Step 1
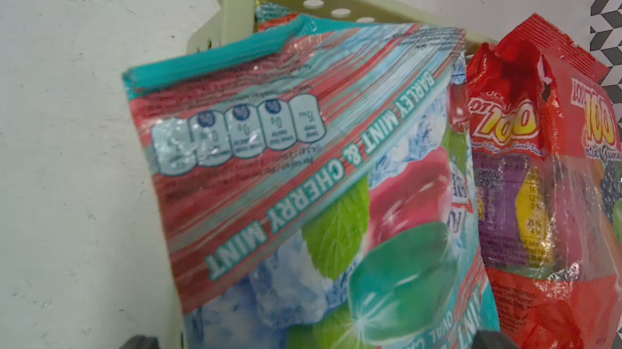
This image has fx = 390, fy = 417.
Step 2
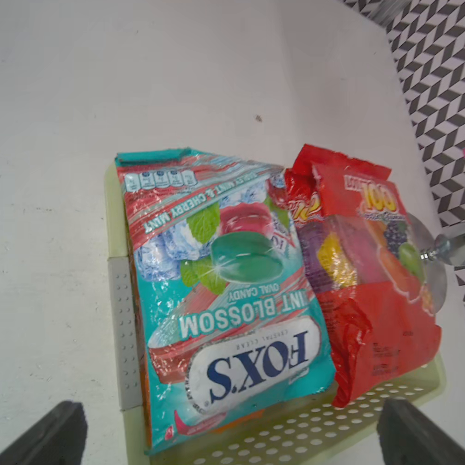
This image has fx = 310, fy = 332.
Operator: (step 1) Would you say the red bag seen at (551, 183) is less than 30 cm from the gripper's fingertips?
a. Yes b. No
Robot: a
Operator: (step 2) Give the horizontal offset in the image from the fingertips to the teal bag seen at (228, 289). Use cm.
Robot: right by 0.9 cm
